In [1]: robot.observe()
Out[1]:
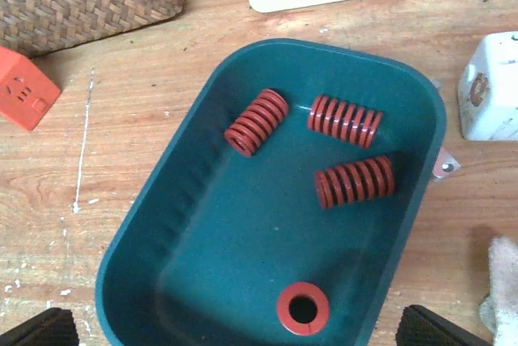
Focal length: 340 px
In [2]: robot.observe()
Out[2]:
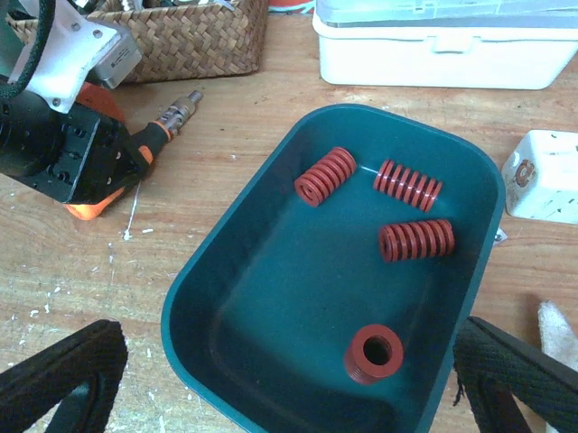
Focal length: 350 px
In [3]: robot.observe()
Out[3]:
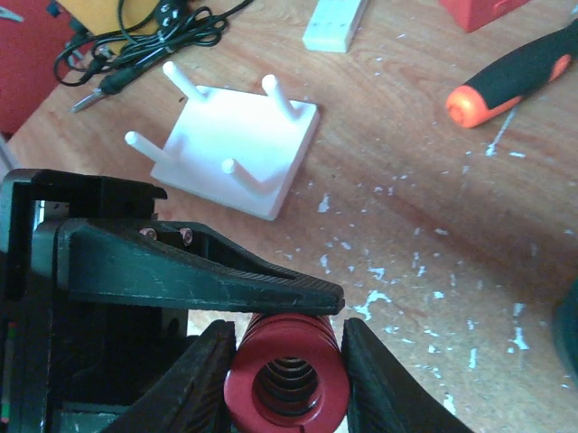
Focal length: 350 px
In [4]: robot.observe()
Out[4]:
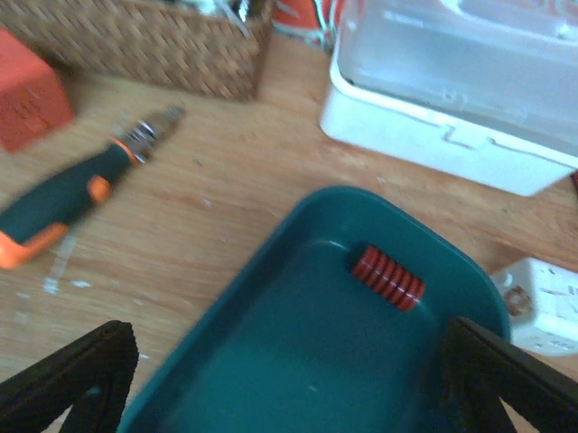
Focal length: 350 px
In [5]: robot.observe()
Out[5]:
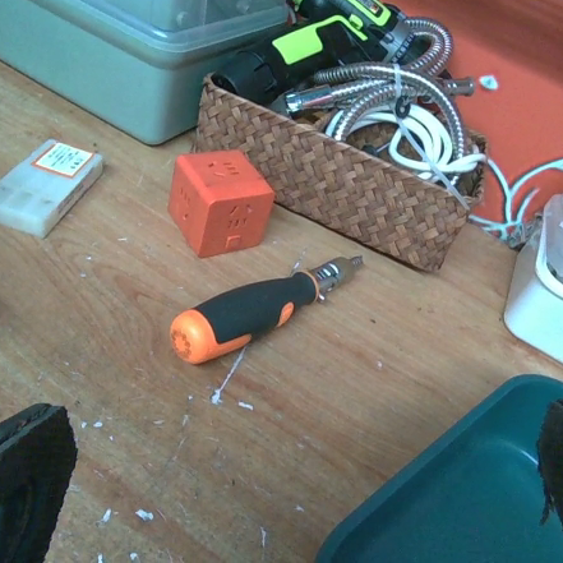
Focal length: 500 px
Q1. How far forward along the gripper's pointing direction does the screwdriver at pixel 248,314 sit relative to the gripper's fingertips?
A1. 198 mm.

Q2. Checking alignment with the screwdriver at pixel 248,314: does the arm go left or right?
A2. Left.

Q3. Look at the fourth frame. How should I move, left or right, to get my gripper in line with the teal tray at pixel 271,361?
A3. Left.

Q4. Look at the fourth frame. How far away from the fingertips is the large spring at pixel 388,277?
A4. 190 mm.

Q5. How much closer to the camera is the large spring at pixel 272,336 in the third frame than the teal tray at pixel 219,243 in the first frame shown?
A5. 192 mm.

